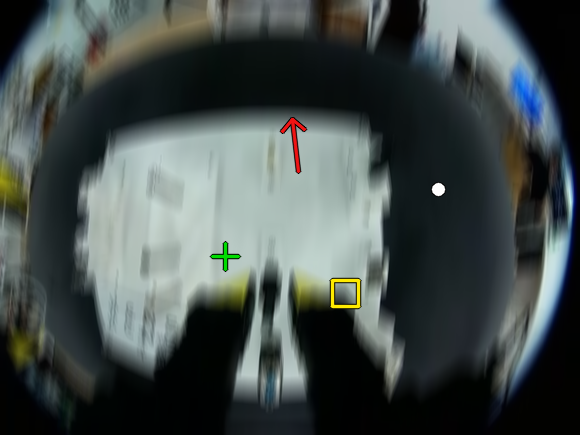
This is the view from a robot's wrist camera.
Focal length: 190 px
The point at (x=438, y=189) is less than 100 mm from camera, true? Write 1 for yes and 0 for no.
0
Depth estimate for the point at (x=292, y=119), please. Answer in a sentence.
The point at (x=292, y=119) lies at roughly 162 mm from the camera.
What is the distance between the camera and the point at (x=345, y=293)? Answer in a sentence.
The distance from the camera to the point at (x=345, y=293) is 138 mm.
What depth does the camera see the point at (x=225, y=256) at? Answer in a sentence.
From the lens, the point at (x=225, y=256) is about 141 mm away.
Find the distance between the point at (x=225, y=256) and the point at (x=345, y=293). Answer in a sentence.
In the real scene, the point at (x=225, y=256) and the point at (x=345, y=293) are separated by 99 mm, point to point.
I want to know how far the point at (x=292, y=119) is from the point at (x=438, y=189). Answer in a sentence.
The real-world distance between the point at (x=292, y=119) and the point at (x=438, y=189) is approximately 177 mm.
